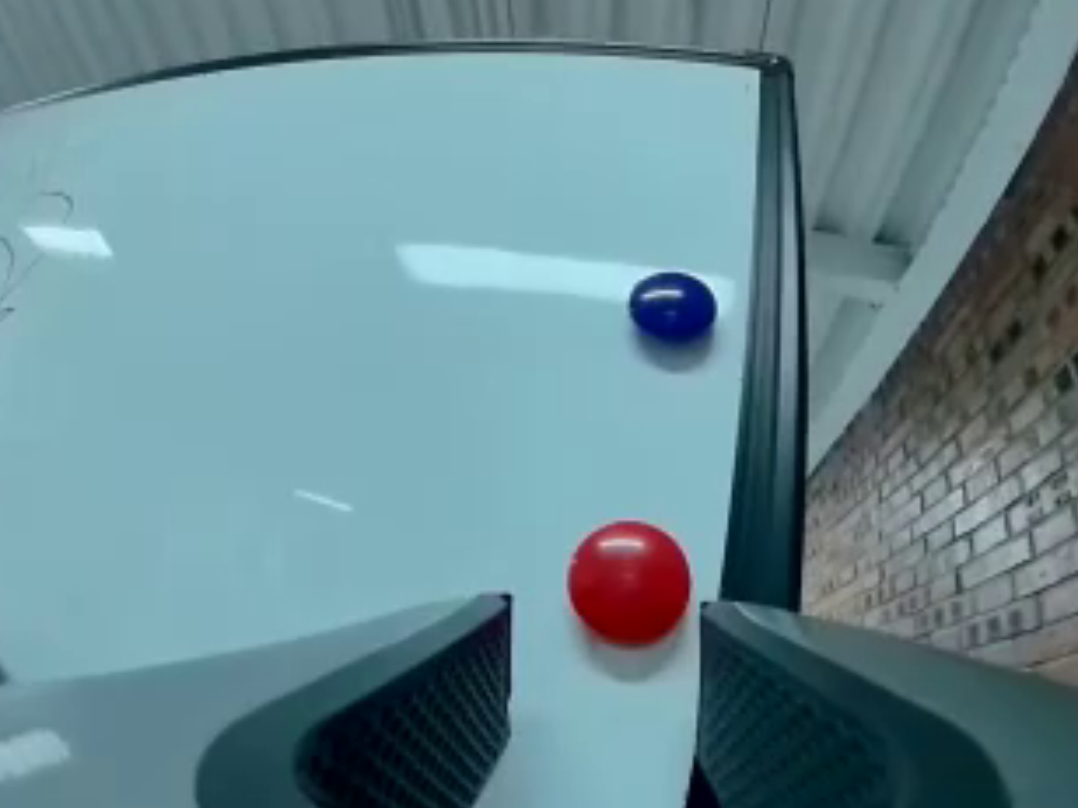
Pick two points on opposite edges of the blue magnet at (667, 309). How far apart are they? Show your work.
Actual size ≈ 2.9 cm
Edge pixels: (628, 309), (715, 309)
Size in pixels = 715 - 628 = 87 px
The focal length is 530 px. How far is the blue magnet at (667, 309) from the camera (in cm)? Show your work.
Depth = focal length × actual size / size in pixels = 530 × 2.9 / 87 = 17.7 cm
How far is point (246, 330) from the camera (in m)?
0.158
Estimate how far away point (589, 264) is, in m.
0.201
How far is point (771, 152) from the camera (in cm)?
24.9
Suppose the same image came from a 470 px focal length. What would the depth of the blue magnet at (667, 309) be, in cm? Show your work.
Depth = focal length × actual size / size in pixels = 470 × 2.9 / 87 = 15.7 cm
